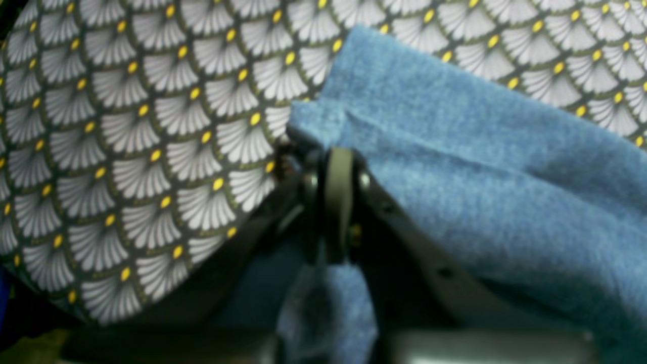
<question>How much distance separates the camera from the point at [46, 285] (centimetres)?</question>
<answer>Close to 13.5 cm.</answer>
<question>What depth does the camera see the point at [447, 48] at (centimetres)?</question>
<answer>15.7 cm from the camera.</answer>
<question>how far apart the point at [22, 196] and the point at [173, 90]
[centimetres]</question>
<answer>Around 9.8 cm, point to point.</answer>
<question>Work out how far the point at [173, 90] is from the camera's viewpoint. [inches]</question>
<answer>Depth: 6.0 in.</answer>
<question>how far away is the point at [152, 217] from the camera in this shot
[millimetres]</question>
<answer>Its depth is about 141 mm.</answer>
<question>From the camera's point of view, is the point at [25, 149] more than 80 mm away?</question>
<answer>yes</answer>
